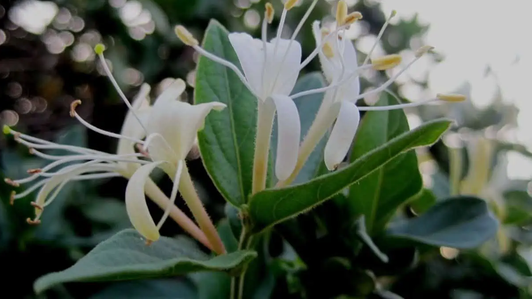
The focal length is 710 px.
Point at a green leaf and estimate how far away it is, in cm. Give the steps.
Pixel: (140, 260)
Endpoints: (36, 282), (255, 253)
Size in the image = sqrt((255 - 36)^2 + (282 - 253)^2) = 221 px
True size ≈ 4.1 cm
Depth = focal length * true size / size in the image = 710 * 4.1 / 221 = 13.2 cm
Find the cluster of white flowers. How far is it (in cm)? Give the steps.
Pixel: (185, 123)
Endpoints: (11, 199), (428, 47)
Size in the image = sqrt((428 - 11)^2 + (199 - 47)^2) = 444 px
True size ≈ 9.7 cm
Depth = focal length * true size / size in the image = 710 * 9.7 / 444 = 15.5 cm
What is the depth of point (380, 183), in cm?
17.3
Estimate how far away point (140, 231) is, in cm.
13.9
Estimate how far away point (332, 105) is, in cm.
15.4
